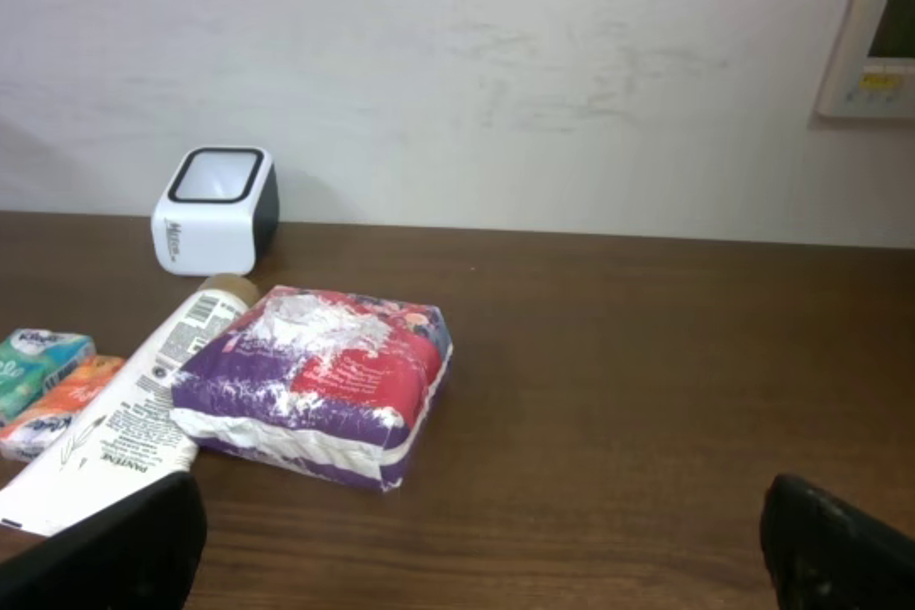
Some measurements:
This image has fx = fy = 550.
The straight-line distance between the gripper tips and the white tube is 0.256 meters.
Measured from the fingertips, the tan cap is 0.361 meters away.
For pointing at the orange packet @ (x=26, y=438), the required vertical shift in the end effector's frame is down.
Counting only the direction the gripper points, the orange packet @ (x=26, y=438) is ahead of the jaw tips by 0.165 meters.
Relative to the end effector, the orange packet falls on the left.
